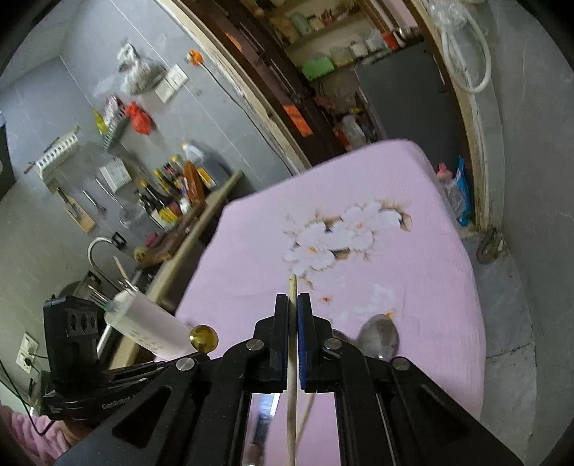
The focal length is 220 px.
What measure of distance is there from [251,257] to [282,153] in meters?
0.575

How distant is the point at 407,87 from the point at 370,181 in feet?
2.822

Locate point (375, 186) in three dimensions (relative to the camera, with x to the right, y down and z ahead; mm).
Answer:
(136, -72, 320)

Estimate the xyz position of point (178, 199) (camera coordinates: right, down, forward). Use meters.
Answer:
(-0.517, -0.164, 0.976)

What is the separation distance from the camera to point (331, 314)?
0.211m

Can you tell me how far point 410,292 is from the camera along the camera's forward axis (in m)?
0.177

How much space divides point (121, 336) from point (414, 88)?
4.932ft

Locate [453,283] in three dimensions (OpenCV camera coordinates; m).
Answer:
(0.150, 0.043, 0.157)

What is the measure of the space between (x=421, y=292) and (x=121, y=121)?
1.218 meters

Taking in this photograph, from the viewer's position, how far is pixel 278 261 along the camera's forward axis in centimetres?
33.3

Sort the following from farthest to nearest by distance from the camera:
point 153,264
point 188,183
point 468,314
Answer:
point 188,183
point 153,264
point 468,314

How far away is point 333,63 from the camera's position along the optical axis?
1423 mm

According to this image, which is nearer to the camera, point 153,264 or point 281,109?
point 153,264

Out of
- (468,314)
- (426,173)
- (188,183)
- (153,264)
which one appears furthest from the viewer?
(188,183)

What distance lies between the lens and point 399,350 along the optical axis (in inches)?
5.72

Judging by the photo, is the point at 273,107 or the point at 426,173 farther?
the point at 273,107

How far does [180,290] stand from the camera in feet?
2.000

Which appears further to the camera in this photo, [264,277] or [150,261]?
[150,261]

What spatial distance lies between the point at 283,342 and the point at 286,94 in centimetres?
157.9

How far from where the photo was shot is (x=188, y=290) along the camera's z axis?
1.423 feet

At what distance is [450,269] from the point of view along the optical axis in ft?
0.550

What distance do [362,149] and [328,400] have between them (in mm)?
424

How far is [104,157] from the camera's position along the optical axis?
84.1 cm
